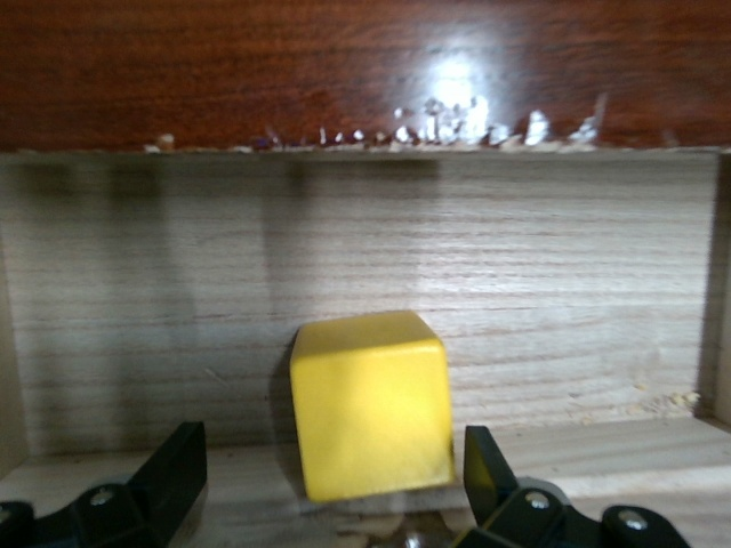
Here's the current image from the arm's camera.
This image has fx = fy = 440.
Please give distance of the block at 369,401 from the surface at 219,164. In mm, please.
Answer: Looks like 104 millimetres.
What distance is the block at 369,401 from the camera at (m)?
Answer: Around 0.136 metres.
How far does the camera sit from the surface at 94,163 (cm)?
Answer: That's 16.3 centimetres.
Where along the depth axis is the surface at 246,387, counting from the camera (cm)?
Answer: Its depth is about 17.9 centimetres.
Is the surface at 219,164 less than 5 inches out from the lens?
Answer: No
